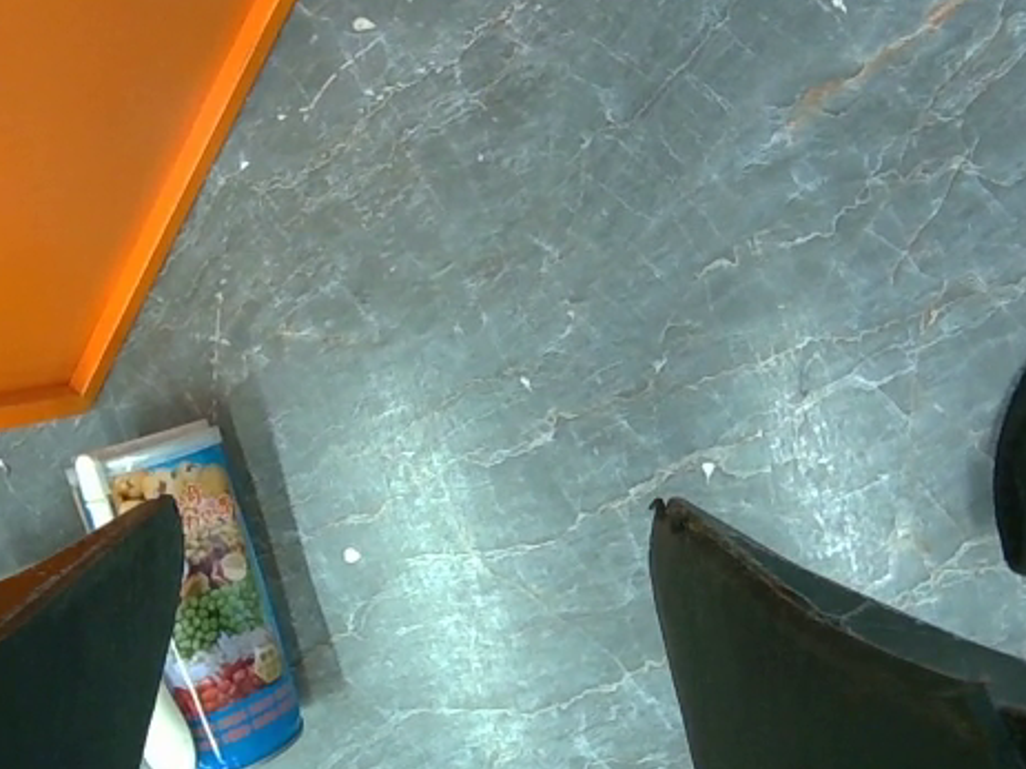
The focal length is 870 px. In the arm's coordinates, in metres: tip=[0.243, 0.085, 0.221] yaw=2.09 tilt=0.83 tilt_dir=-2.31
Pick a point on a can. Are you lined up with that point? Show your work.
Can: pixel (229, 677)
Spot straight below the gripper: (580, 416)
Gap right in the picture ≈ -0.133 m
Gap up in the picture ≈ -0.107 m
Picture right, in the arm's axes = (cos(yaw), sin(yaw)) = (cos(2.09), sin(2.09)) = (-0.496, 0.868)
Picture up, in the arm's axes = (-sin(yaw), cos(yaw)) = (-0.868, -0.496)
Move = gap right × picture right + gap up × picture up = -0.133 × (-0.496, 0.868) + (-0.107) × (-0.868, -0.496) = (0.159, -0.062) m
Goal = tip + move = (0.243, 0.085) + (0.159, -0.062) = (0.402, 0.023) m
Length of the move = √(0.159² + (-0.062)²) = 0.171 m
Lined up (within 0.02 m)? 0.171 ≥ 0.02, so no
